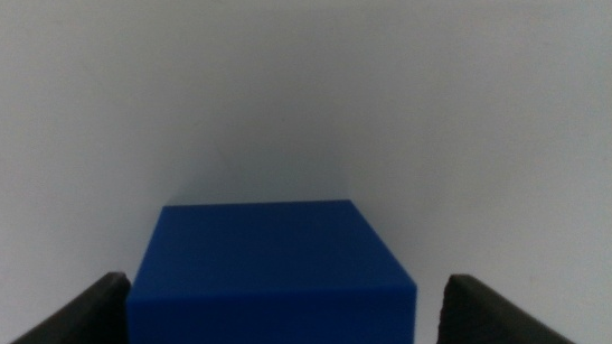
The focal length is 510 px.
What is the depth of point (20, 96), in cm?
13.8
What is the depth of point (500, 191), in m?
0.15
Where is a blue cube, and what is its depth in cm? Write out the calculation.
Position in the image: (273, 294)
Opposite edges: (132, 288), (415, 288)
Size in pixels = 415 − 132 = 283 px
Actual size ≈ 5.6 cm
Depth = focal length × actual size / size in pixels = 510 × 5.6 / 283 = 10.1 cm
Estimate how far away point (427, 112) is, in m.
0.14
